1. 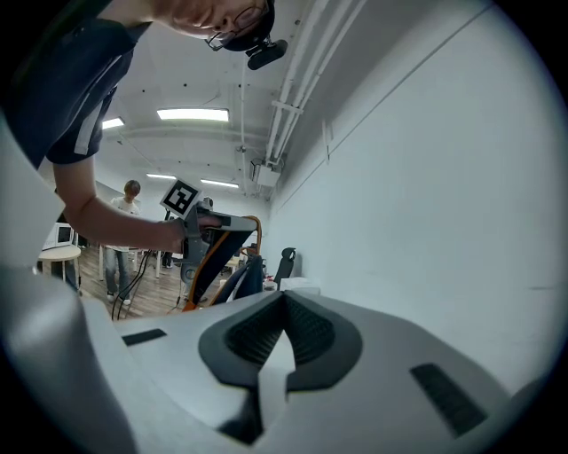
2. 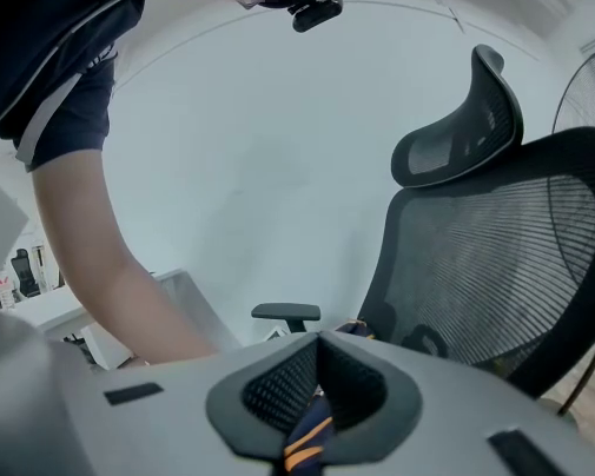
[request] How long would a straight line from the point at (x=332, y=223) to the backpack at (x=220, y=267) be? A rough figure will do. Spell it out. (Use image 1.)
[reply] One hundred one centimetres
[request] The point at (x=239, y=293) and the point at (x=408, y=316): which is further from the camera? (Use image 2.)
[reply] The point at (x=239, y=293)
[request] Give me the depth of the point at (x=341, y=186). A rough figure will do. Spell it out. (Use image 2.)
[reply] Sixty-two centimetres
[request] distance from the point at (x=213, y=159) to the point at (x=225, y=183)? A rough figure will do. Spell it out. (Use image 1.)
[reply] Eighty-one centimetres
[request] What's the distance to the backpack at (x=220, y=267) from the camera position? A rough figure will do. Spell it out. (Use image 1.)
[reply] Twenty-six centimetres
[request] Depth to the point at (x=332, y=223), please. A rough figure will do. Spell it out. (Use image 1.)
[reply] One hundred eleven centimetres
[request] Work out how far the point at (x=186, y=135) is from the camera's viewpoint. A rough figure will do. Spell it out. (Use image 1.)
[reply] Two hundred forty-one centimetres
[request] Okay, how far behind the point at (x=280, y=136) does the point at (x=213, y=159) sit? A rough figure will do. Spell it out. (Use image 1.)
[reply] One hundred sixty-two centimetres
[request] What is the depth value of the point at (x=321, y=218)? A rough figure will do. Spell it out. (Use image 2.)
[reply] Sixty-four centimetres
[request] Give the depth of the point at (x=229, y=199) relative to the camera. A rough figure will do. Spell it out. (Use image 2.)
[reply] Seventy centimetres
